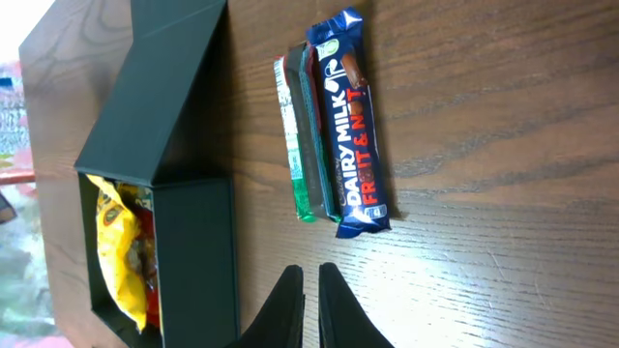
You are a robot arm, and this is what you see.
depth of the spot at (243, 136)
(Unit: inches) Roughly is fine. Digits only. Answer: 12
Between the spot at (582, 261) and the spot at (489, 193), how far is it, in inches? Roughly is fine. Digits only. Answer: 2
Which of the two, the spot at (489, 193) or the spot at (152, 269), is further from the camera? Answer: spot at (152, 269)
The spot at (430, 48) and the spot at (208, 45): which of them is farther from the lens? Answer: spot at (208, 45)
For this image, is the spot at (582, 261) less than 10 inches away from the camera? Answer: yes
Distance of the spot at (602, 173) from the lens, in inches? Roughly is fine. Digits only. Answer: 6
